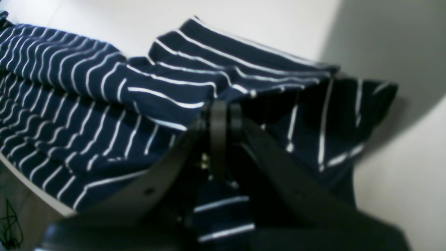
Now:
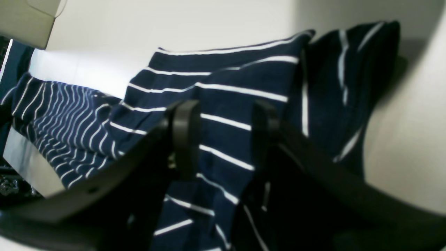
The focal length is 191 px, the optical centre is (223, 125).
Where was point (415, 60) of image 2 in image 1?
[382, 140]
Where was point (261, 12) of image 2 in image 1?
[287, 50]
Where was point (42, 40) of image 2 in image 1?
out of view
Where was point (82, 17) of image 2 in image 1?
out of view
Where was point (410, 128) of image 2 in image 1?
[365, 183]
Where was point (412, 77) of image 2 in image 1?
[376, 150]
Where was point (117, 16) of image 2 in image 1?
out of view
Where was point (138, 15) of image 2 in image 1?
out of view
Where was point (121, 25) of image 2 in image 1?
out of view
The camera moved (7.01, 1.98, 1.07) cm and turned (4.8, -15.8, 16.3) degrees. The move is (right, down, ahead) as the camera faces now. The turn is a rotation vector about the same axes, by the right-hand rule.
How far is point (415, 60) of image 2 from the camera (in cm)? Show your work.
In image 1: (382, 140)
Lens distortion: small
With the camera's turn undone = (382, 140) rotated by (-4.8, 15.8, -16.3) degrees = (500, 93)
Disparity in x = 500 − 415 = 85 px
Pixels from centre = 500 − 223 = 277 px
Depth = (focal length × move right − pixels from centre × move ahead) / disparity = (191 × 7.01 − 277 × 1.07) / 85 = (1338.91 − 296.39) / 85 = 1042.52 / 85 = 12.3 cm
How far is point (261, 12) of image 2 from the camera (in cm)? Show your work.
In image 1: (287, 50)
Lens distortion: small
With the camera's turn undone = (287, 50) rotated by (-4.8, 15.8, -16.3) degrees = (324, 36)
Disparity in x = 324 − 261 = 63 px
Pixels from centre = 324 − 223 = 101 px
Depth = (focal length × move right − pixels from centre × move ahead) / disparity = (191 × 7.01 − 101 × 1.07) / 63 = (1338.91 − 108.07) / 63 = 1230.84 / 63 = 19.5 cm
